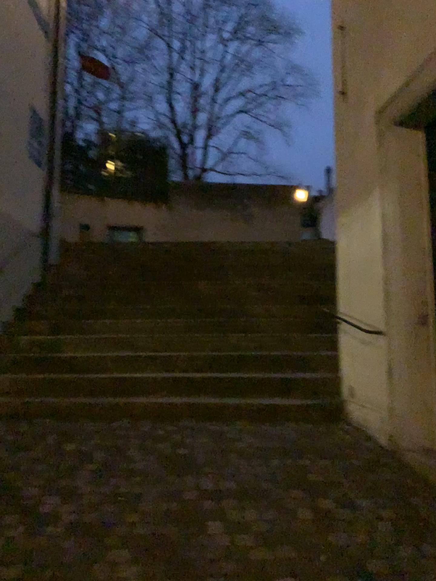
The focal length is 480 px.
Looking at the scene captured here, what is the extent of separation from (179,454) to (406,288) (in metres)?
1.73

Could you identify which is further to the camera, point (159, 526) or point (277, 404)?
point (277, 404)

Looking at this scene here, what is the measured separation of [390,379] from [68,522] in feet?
6.53

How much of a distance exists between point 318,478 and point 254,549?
745 millimetres

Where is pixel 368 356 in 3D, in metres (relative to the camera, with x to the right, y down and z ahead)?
(1.03, 0.49, 3.31)

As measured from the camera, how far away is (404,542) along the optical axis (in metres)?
2.08

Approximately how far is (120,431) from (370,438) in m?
1.70

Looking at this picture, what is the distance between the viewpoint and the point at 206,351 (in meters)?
4.89

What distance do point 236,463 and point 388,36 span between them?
2794 millimetres

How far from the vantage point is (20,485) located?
258 cm

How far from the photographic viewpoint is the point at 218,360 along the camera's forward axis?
4.72 m

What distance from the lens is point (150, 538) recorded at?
6.87 feet

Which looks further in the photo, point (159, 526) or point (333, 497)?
point (333, 497)

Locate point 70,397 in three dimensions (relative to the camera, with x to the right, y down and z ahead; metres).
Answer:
(-1.25, 0.96, 4.13)

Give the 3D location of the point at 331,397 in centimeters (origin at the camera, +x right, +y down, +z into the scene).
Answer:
(97, 96, 410)

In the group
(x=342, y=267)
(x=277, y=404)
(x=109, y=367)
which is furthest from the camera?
(x=109, y=367)

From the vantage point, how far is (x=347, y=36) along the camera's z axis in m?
3.69

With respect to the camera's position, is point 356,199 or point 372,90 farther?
point 356,199

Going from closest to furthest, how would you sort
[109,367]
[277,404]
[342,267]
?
1. [342,267]
2. [277,404]
3. [109,367]

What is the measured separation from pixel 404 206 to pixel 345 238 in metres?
0.66

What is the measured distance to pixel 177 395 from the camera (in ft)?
13.5

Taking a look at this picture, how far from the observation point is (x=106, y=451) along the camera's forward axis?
302 centimetres

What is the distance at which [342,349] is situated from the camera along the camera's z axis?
378cm
